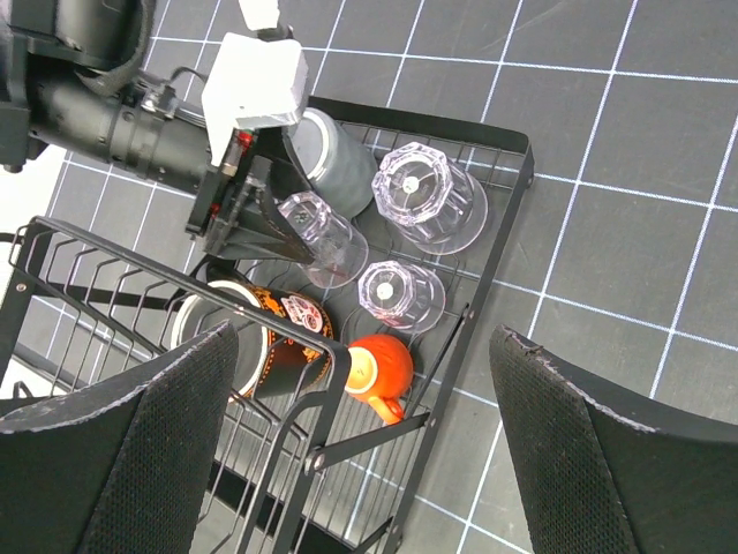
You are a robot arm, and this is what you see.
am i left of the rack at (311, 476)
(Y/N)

N

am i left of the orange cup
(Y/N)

Y

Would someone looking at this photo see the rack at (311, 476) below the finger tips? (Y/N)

Y

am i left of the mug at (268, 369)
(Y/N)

N

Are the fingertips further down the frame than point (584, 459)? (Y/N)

N

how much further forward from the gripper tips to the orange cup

approx. 9.5cm

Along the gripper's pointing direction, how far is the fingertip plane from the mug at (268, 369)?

approx. 9.0cm

